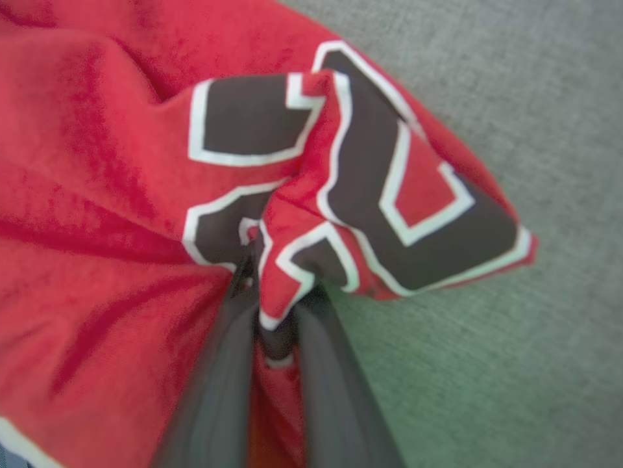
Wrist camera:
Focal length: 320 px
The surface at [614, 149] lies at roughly 7 centimetres from the camera.
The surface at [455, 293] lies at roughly 8 centimetres from the camera.
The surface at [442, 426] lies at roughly 9 centimetres from the camera.
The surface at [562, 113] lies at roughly 7 centimetres from the camera.
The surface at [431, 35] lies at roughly 7 centimetres from the camera.
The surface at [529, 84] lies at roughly 7 centimetres from the camera.
